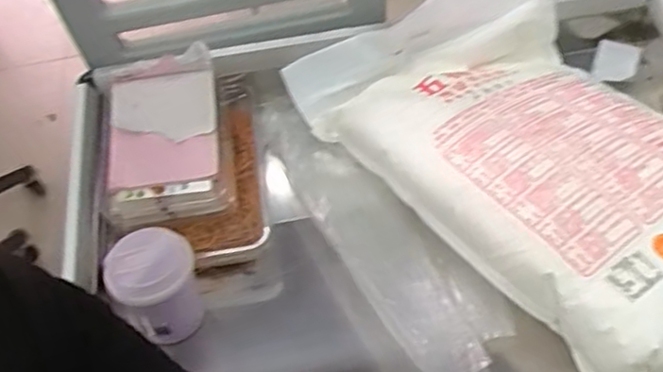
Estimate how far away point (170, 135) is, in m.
0.824
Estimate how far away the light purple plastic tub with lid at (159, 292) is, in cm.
72.6
